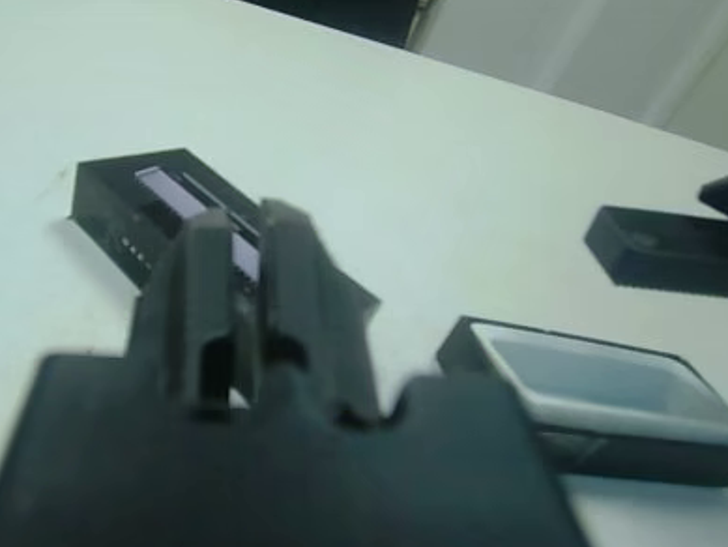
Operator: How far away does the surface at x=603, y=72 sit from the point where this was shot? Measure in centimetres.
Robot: It's about 269.0 centimetres away.
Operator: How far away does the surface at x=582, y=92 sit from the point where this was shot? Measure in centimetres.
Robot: It's about 274.2 centimetres away.
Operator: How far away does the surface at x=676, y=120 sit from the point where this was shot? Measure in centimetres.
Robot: It's about 276.6 centimetres away.
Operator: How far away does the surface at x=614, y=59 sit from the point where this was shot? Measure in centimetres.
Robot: It's about 265.7 centimetres away.
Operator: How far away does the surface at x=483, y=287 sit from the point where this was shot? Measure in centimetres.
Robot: It's about 29.5 centimetres away.
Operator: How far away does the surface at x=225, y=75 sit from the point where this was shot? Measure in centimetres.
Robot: It's about 39.5 centimetres away.
